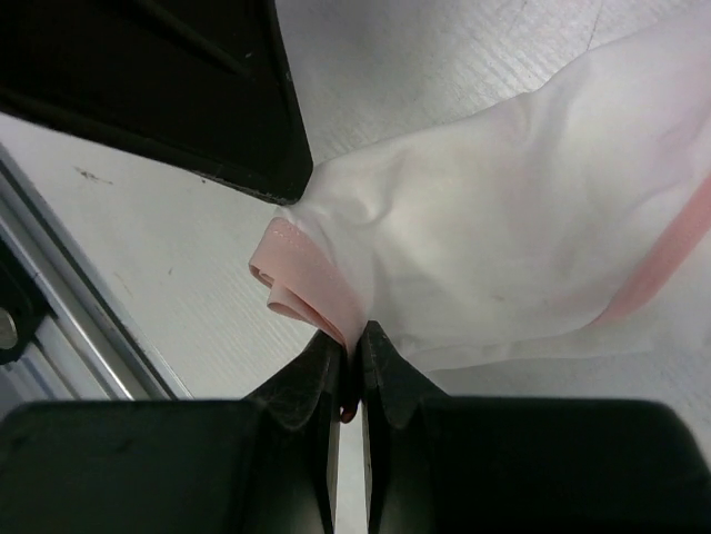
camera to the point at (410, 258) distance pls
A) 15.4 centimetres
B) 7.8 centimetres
A
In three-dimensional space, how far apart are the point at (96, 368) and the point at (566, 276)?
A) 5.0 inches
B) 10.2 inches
B
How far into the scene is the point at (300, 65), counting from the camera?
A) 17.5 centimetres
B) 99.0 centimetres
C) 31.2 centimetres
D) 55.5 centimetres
A
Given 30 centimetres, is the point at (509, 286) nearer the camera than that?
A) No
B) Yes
B
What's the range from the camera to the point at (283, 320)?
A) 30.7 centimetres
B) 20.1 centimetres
B
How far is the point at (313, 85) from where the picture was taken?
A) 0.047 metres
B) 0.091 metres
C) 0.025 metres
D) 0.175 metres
D
